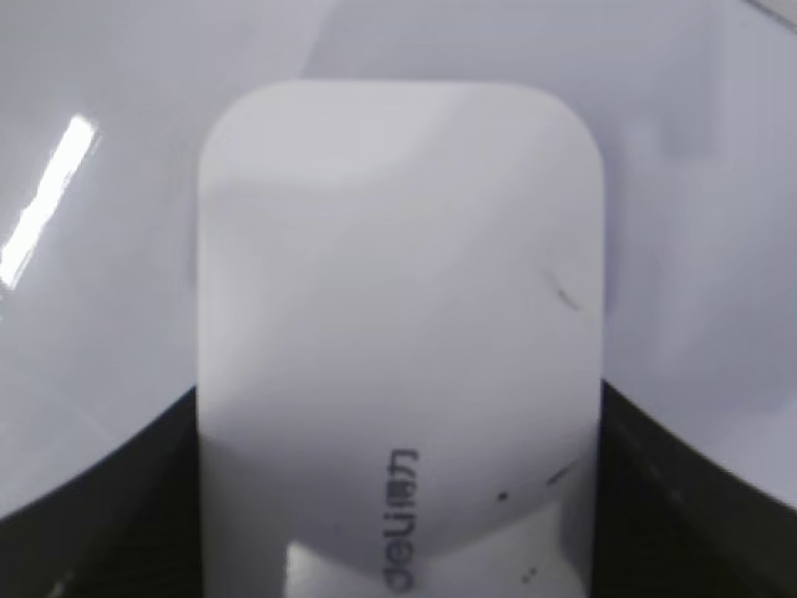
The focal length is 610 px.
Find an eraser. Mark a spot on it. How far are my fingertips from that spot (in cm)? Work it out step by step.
Where the fingertips would meet: at (395, 404), depth ~ 12.1 cm
Eraser: at (399, 324), depth ~ 8.9 cm
Forward = object depth - fingertip depth = 8.9 - 12.1 = -3.2 cm
Right of the fingertips ~ 0.1 cm
Down from the fingertips ~ -1.8 cm
Total distance = sqrt(forward**2 + right**2 + down**2) = sqrt((-3.2)**2 + 0.1**2 + (-1.8)**2) = 3.7 cm
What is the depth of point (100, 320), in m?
0.132
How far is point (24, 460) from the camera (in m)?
0.136
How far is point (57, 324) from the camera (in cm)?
13.2
